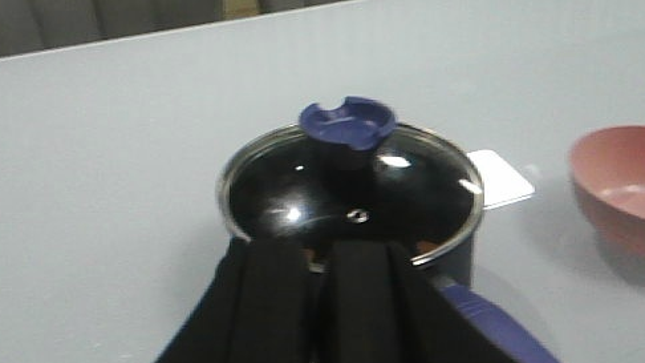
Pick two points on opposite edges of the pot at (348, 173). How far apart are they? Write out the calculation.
Physical size ≈ 17.1 cm
Opposite edges: (221, 173), (483, 197)
Apparent size = √((483 − 221)² + (197 − 173)²) = 263 px
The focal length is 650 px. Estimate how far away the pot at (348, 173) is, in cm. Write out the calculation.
Distance from the camera = focal length × physical size / apparent size = 650 × 17.1 / 263 = 42.3 cm
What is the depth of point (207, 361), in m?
0.079
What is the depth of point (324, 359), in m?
0.091
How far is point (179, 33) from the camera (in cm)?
89.7
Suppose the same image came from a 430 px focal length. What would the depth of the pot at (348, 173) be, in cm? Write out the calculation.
Distance from the camera = focal length × physical size / apparent size = 430 × 17.1 / 263 = 28.0 cm
